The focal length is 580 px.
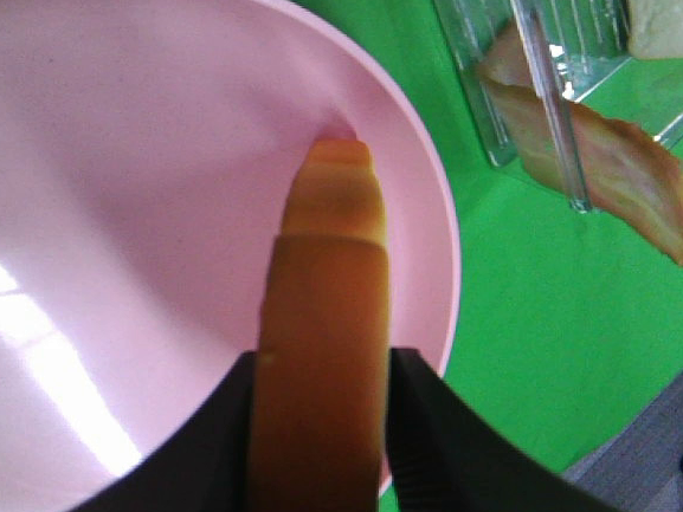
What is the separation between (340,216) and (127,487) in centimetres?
4.8

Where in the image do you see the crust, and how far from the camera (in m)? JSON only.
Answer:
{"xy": [335, 218], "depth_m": 0.092}

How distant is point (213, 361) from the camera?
0.199 meters

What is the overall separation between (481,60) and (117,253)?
0.148 m

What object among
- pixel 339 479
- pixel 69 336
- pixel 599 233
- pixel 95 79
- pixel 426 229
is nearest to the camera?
pixel 339 479

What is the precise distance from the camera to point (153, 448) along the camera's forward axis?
0.197 m

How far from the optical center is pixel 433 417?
90 millimetres

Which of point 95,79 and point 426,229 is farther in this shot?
point 426,229

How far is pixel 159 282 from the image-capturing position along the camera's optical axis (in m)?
0.180

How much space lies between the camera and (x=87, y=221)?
0.533ft

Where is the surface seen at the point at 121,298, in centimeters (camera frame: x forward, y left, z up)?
(17.5, 6.6, -1.3)

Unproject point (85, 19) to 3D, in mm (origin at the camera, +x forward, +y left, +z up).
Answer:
(134, 60, 55)

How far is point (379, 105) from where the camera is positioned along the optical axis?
0.176 metres

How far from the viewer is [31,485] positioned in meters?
0.180

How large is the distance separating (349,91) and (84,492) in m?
0.152

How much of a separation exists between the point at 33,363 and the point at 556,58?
0.227 metres

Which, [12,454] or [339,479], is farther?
[12,454]

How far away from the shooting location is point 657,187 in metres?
0.167

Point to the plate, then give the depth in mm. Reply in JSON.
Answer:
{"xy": [103, 193], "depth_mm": 162}
